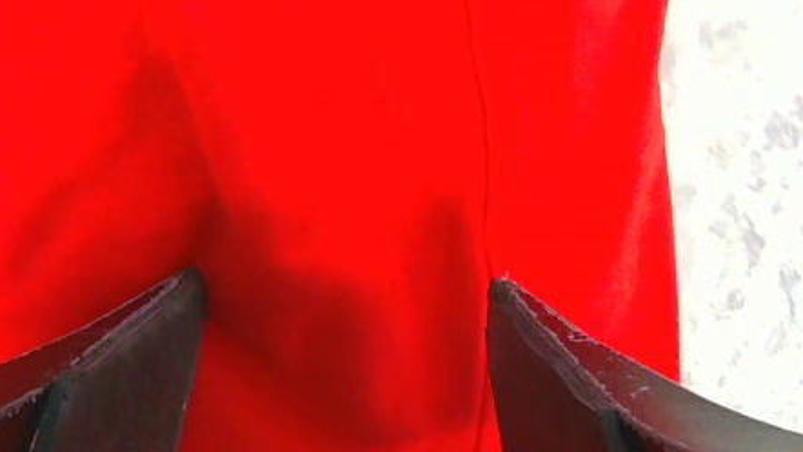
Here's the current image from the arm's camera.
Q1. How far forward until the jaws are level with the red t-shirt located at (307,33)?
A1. Roughly 4.6cm ahead of the tips.

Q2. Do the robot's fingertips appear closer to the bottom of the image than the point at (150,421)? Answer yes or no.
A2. No.

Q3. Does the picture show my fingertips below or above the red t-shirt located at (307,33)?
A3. In the picture, the fingertips are below the red t-shirt located at (307,33).

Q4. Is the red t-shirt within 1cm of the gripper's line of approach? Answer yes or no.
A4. No.

